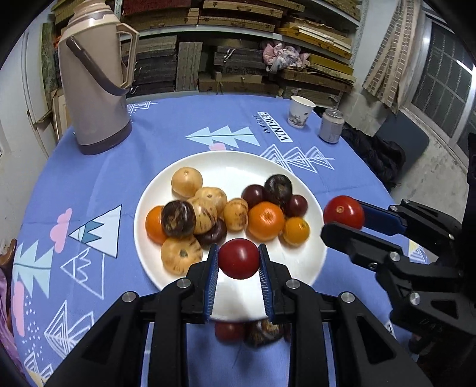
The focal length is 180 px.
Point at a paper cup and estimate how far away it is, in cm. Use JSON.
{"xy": [301, 106], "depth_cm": 43.0}
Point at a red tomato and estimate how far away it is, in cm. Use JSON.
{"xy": [344, 210], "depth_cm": 10.0}
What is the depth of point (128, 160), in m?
0.317
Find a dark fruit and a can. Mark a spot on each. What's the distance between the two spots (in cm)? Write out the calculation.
Dark fruit: at (177, 215), depth ≈ 17.0 cm
Can: at (333, 121), depth ≈ 40.8 cm
Offset across the image ≈ 38.6 cm
Depth offset = 40.8 - 17.0 = 23.8 cm
Straight-line distance = √(offset across the image² + depth offset²) = √(38.6² + 23.8²) = 45.3 cm
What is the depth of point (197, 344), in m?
0.153
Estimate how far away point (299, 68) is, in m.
1.040
